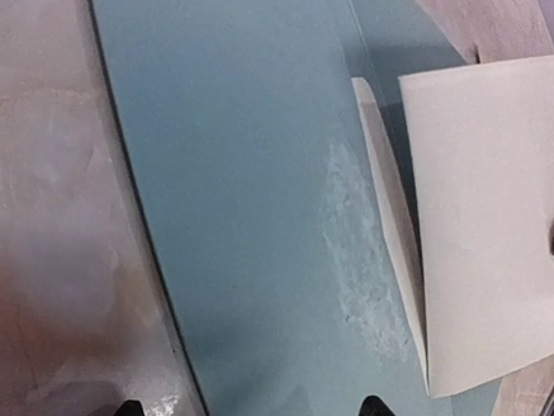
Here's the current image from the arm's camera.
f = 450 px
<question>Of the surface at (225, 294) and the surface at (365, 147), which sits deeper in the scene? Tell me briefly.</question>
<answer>It would be the surface at (365, 147).</answer>
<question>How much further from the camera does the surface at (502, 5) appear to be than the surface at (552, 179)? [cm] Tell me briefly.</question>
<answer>16.8 cm.</answer>
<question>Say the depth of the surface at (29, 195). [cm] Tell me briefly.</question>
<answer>8.7 cm.</answer>
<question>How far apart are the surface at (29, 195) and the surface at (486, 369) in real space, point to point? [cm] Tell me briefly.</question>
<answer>18.4 cm or so.</answer>
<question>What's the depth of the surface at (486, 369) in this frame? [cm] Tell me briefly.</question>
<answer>Maybe 17.3 cm.</answer>
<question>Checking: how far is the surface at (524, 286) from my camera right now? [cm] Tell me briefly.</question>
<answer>Somewhere near 16.4 cm.</answer>
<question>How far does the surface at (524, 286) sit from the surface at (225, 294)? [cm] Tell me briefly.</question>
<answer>Looks like 12.6 cm.</answer>
